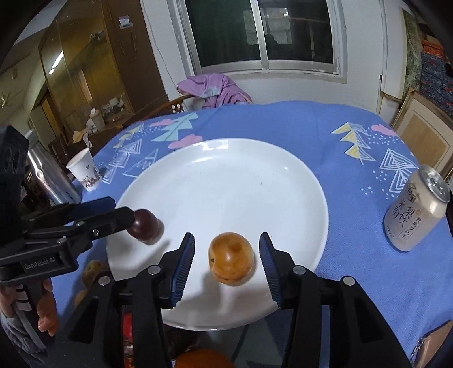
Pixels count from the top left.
Input: After rotating the image 360 degrees, does the speckled orange fruit at (230, 256) appear to the left of the dark red plum at (145, 225)?
A) yes
B) no
Output: B)
Input: When the wrist drifts right in the image from above the dark red plum at (145, 225), is it going toward or away from the speckled orange fruit at (230, 256)?
A) away from
B) toward
Output: B)
